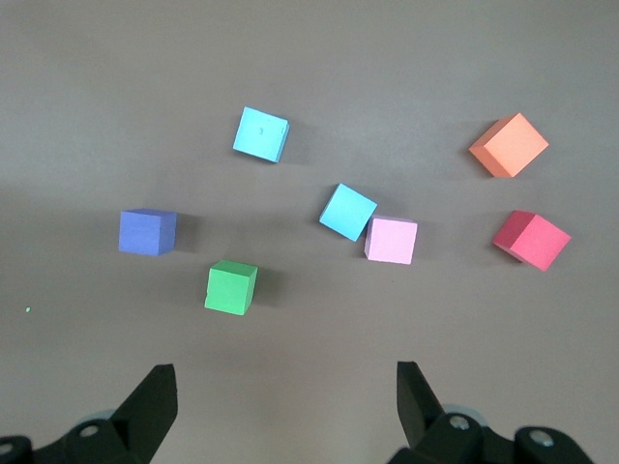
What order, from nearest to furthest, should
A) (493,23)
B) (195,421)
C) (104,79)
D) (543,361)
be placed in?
(493,23) < (104,79) < (543,361) < (195,421)

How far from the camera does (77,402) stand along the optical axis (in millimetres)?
640

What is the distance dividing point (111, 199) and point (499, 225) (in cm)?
60.5

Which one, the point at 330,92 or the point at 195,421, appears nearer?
the point at 330,92

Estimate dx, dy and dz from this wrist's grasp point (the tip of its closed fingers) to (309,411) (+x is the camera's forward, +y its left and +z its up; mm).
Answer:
(466, -8, -241)

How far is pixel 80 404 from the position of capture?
64.0 cm

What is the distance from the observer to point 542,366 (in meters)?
0.60

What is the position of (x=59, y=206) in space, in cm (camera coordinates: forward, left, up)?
(59.3, 40.4, 4.3)

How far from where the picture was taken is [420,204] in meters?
0.57

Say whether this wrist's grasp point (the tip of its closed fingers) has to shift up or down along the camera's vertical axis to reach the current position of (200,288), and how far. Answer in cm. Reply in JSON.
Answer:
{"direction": "down", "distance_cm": 2.9}

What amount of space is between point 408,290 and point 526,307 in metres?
0.19

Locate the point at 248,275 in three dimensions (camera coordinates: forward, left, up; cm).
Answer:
(53.9, 9.2, -6.0)

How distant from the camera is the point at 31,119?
1.886 ft

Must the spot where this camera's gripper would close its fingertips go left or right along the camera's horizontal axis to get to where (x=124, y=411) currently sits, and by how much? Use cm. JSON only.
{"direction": "left", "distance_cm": 4.8}

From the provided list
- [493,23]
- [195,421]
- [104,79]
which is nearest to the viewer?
[493,23]

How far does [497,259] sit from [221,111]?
0.48 metres

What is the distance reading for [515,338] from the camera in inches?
23.38

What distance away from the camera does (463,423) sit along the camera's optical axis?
102mm

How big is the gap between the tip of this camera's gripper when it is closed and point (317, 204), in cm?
42.6

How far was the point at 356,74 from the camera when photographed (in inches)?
21.42

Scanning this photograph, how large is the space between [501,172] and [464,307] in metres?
0.22

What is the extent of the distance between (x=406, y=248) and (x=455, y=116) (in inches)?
8.27

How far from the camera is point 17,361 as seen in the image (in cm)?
63.1

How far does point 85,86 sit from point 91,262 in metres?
0.27

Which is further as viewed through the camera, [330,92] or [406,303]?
[406,303]

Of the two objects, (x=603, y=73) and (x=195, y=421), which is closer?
(x=603, y=73)

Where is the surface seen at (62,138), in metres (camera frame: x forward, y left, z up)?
(0.577, 0.389, 0.148)
